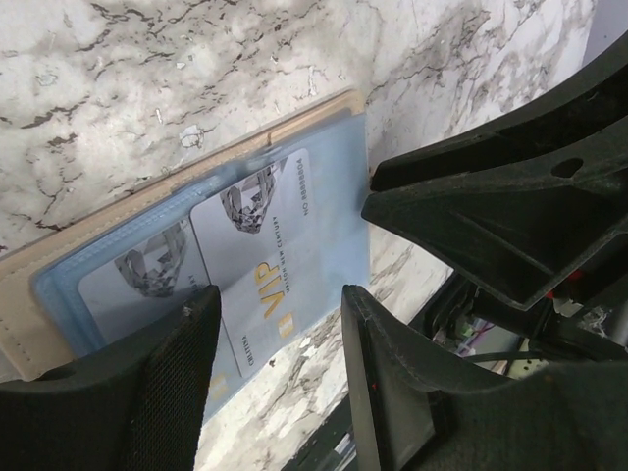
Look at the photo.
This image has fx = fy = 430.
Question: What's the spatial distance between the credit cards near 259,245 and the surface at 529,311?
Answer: approx. 31.9 cm

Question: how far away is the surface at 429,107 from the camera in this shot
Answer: approx. 24.9 cm

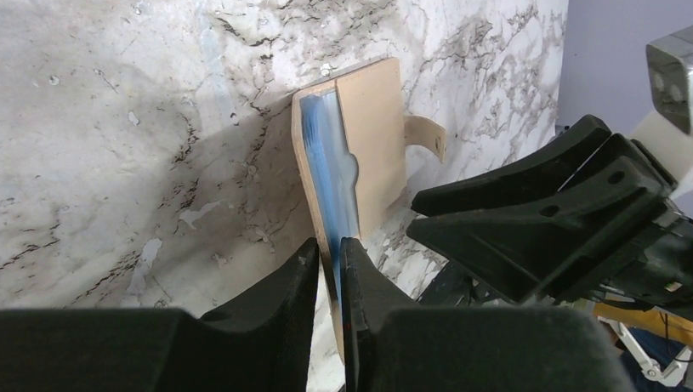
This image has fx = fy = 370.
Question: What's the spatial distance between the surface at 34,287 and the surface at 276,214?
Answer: approx. 9.8 cm

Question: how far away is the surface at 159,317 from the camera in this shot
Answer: approx. 3.3 cm

